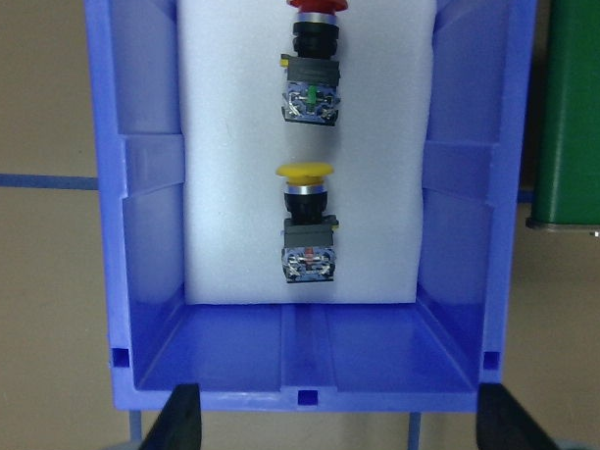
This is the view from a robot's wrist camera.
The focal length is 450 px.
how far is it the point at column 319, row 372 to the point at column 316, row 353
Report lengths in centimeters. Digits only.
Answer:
2.2
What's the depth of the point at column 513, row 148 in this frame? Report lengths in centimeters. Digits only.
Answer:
21.4
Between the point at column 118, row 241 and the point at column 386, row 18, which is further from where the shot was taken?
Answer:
point at column 386, row 18
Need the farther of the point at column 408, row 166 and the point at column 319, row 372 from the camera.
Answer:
point at column 408, row 166
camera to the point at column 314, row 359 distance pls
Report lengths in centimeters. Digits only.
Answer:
26.6
